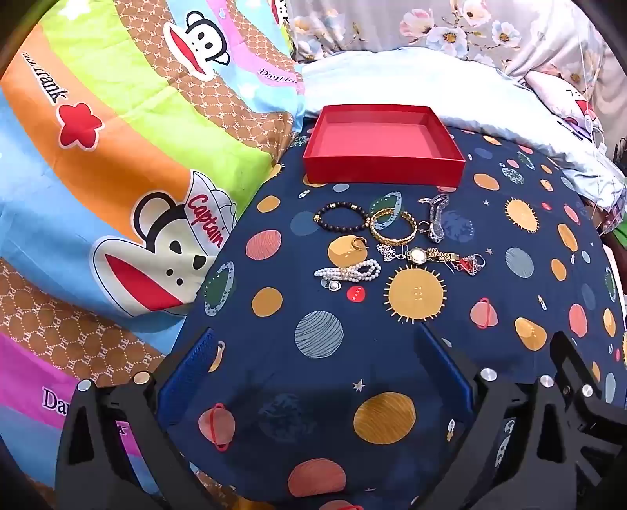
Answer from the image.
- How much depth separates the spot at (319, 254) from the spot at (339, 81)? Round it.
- 31 cm
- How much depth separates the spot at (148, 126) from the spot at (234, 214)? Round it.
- 12 cm
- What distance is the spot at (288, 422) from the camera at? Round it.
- 18 cm
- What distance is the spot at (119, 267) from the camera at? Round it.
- 20 cm
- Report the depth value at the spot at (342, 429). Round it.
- 17 cm
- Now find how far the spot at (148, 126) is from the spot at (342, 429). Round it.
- 41 cm
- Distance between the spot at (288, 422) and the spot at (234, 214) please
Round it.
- 29 cm
